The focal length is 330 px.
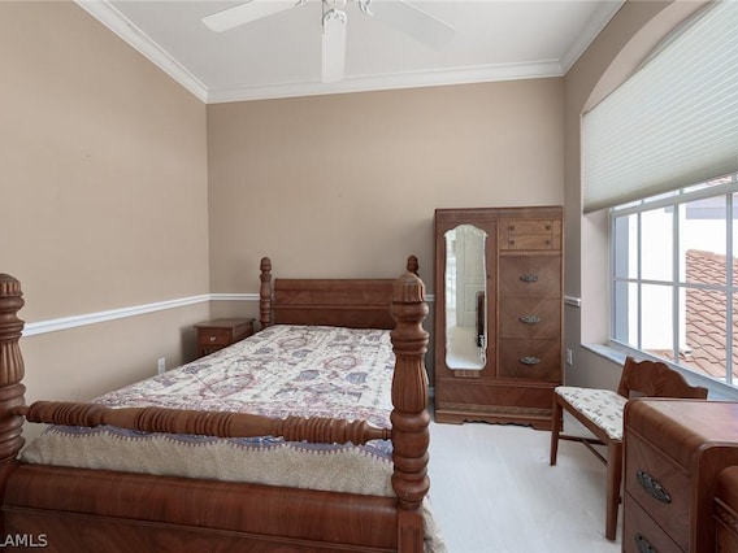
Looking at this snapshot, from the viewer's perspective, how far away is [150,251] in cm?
263

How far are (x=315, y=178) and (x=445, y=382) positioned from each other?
2250mm

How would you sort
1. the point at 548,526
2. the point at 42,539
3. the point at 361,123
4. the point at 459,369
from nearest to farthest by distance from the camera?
the point at 42,539
the point at 548,526
the point at 459,369
the point at 361,123

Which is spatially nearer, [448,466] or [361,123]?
[448,466]

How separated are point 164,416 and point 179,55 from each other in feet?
9.87

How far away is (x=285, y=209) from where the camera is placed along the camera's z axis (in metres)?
3.30

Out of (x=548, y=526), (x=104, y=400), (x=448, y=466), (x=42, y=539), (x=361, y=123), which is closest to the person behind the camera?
(x=42, y=539)

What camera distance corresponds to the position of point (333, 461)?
100cm

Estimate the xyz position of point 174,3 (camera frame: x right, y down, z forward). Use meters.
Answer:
(-1.30, -1.83, 2.19)

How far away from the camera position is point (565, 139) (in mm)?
2935

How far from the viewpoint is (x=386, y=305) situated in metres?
3.04

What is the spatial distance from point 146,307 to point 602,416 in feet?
10.3

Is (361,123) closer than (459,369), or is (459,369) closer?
(459,369)

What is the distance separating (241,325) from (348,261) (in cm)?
117

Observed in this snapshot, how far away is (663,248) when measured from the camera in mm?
2084

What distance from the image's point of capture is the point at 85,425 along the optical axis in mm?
1085

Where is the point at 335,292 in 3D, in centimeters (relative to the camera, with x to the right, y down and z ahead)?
(-32, 16, 314)

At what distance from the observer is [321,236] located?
3.26 metres

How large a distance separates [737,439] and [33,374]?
9.59 ft

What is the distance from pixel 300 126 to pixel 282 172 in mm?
483

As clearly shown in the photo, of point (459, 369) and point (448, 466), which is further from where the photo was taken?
point (459, 369)

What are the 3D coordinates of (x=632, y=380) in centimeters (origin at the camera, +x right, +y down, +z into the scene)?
(150, 60, 186)

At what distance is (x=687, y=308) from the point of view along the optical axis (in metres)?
1.89
